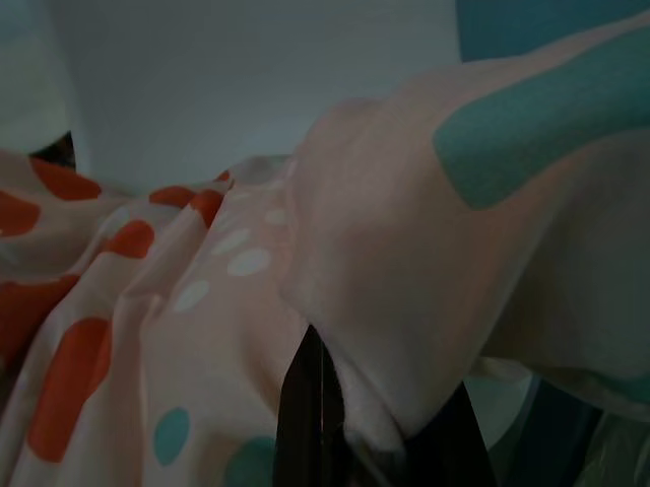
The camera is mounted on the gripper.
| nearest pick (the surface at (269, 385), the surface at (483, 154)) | surface at (483, 154) |
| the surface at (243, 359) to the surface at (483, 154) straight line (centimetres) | 7.0 |
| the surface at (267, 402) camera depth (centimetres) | 8.9 |
